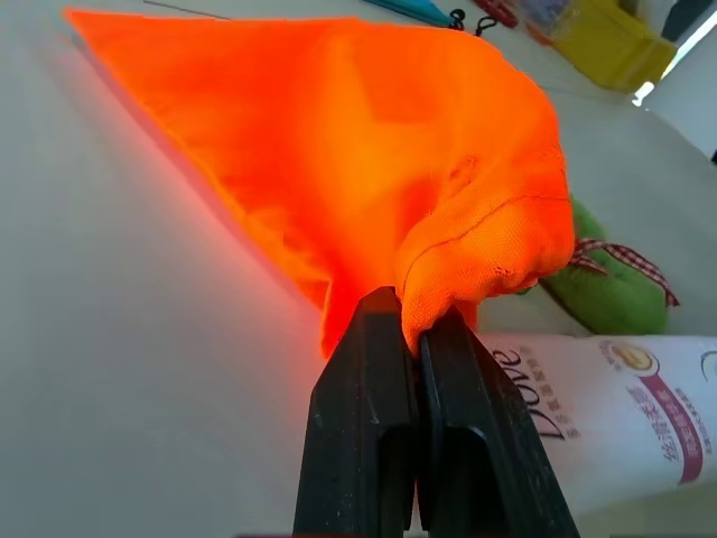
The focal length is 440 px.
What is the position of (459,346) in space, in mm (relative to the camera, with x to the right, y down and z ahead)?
(16, 12, 68)

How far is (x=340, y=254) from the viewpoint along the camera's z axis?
0.405ft

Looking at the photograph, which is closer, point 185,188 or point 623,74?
point 185,188

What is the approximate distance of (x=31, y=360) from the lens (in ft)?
0.298

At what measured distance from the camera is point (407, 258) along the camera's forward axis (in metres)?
0.077

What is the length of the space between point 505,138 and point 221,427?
0.091m

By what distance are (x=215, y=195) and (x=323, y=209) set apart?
0.038 m

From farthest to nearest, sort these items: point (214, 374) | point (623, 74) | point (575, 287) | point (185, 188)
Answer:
1. point (623, 74)
2. point (575, 287)
3. point (185, 188)
4. point (214, 374)

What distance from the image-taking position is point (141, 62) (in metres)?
0.157

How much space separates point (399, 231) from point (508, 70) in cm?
5.7

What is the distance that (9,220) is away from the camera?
109 mm

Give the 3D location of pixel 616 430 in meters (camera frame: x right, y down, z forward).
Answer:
(0.069, 0.043, 0.117)

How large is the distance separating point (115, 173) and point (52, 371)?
66 millimetres

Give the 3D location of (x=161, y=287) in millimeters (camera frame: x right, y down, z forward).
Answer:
(-52, 4, 115)

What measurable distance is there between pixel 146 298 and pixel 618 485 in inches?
5.23

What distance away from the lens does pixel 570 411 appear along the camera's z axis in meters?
0.116

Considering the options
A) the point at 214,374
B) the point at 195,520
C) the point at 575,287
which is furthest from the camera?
the point at 575,287

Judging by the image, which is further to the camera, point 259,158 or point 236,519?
point 259,158

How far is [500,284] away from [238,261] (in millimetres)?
81

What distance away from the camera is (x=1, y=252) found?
103 millimetres

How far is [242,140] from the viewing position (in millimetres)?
146

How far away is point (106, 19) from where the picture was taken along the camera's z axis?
16.5cm

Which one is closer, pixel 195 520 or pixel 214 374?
pixel 195 520
